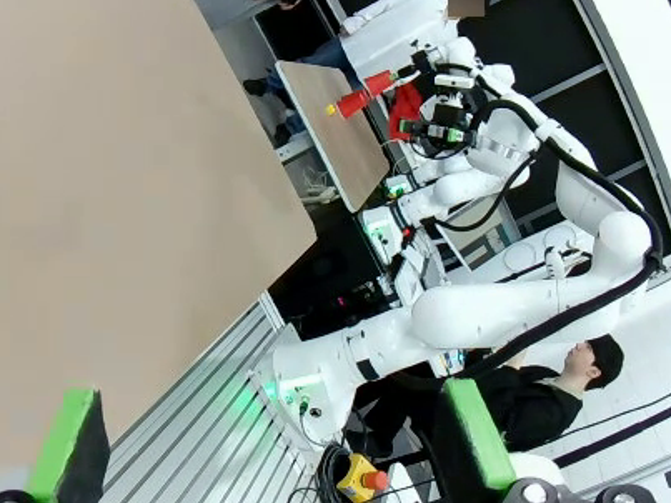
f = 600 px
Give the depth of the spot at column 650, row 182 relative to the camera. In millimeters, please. roughly 3859 millimeters
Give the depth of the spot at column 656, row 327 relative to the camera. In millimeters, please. roughly 3695 millimeters
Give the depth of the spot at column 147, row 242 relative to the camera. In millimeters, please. roughly 677 millimeters
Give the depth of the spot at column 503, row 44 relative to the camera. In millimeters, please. roughly 3683 millimeters
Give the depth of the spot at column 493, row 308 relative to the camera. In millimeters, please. roughly 956 millimeters
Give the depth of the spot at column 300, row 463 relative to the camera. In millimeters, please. roughly 1067 millimeters
